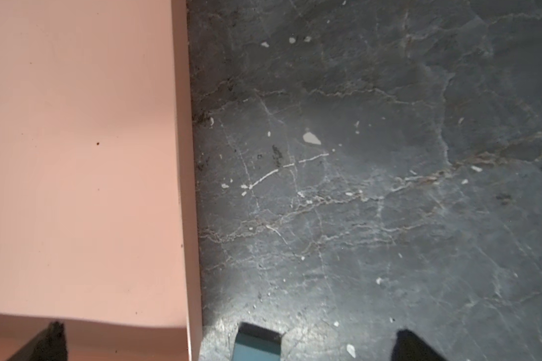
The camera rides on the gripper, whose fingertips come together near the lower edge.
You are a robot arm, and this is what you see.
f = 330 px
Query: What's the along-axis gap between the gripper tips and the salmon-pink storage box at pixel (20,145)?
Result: 4.7 inches
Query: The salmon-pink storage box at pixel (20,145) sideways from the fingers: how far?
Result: left: 5.1 inches
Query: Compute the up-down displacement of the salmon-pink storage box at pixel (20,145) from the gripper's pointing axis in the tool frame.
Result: up: 0.1 inches
